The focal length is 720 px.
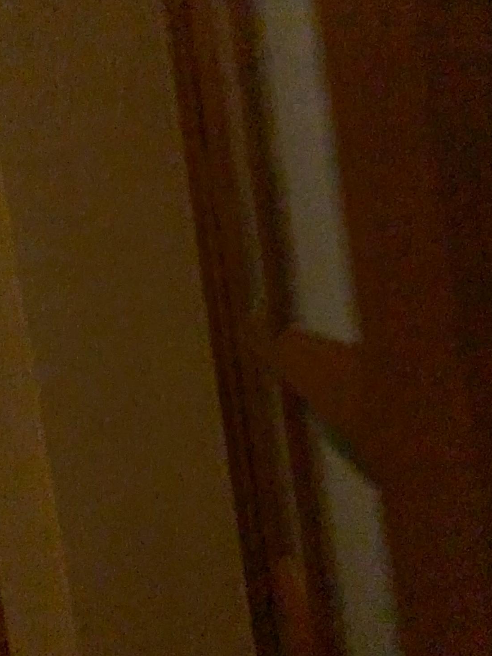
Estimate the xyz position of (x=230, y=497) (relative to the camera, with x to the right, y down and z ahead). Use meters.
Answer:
(-0.03, 0.29, 1.23)

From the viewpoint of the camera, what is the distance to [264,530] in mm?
1111

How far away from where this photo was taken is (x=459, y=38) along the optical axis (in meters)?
0.24

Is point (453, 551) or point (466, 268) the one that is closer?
point (453, 551)

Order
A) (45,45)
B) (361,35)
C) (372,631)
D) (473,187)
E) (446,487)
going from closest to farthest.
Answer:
1. (361,35)
2. (446,487)
3. (473,187)
4. (372,631)
5. (45,45)

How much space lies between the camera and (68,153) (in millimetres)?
1337

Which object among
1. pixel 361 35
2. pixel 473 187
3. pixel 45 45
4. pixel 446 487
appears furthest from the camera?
pixel 45 45

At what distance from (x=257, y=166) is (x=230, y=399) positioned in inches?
16.2

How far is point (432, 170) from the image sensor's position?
0.77 feet

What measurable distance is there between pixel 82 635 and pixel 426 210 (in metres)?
1.39

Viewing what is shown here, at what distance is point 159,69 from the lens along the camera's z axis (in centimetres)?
131

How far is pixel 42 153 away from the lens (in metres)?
1.33

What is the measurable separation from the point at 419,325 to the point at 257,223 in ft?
2.27

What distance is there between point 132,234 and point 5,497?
25.2 inches

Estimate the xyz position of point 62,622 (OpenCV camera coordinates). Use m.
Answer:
(-0.38, 0.61, 1.50)

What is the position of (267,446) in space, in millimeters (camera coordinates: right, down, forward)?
(34, 183, 1115)

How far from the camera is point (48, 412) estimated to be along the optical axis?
1388 millimetres

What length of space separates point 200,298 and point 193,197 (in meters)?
0.27

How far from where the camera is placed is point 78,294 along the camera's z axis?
1358 millimetres

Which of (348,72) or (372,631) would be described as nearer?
(348,72)

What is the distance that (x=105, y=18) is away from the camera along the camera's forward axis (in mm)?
1324

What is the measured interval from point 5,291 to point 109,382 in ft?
0.97
